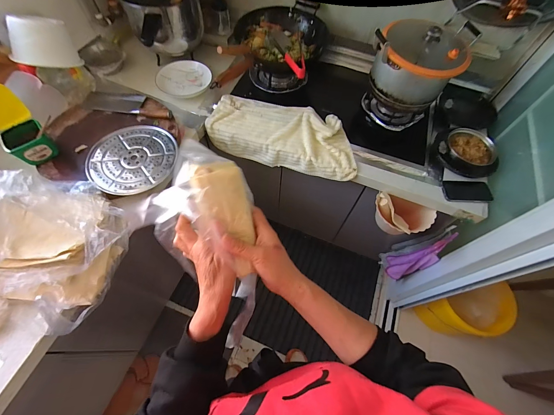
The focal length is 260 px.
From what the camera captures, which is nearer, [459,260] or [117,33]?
[459,260]

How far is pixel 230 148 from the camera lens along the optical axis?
97.0cm

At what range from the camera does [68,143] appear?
31.51 inches

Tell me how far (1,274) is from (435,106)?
141.0cm

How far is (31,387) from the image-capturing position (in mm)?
1189

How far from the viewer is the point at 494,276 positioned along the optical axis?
79.3 cm

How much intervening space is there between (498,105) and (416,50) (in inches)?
19.88

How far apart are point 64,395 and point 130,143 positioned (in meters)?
1.283

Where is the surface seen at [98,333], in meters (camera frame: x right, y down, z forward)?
(-0.907, 0.644, 1.356)

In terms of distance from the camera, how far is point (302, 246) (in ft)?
5.217

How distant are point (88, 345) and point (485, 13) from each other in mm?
2074

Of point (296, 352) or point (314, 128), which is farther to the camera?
point (296, 352)

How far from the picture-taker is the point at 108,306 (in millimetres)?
1376

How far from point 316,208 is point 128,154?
2.786ft

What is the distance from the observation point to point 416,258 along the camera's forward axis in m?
1.084

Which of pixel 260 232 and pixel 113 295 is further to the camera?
pixel 113 295

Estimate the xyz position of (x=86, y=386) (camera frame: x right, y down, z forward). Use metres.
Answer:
(-0.926, 0.872, 1.300)

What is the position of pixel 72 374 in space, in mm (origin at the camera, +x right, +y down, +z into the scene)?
(-979, 800, 1279)

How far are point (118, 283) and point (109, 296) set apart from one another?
2.81 inches

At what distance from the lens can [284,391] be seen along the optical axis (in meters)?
0.271

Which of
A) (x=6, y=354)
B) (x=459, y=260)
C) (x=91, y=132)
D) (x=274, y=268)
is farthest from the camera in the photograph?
(x=459, y=260)

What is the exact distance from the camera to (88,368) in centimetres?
131.6

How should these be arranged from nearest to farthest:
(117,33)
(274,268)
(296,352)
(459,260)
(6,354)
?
1. (274,268)
2. (6,354)
3. (459,260)
4. (117,33)
5. (296,352)
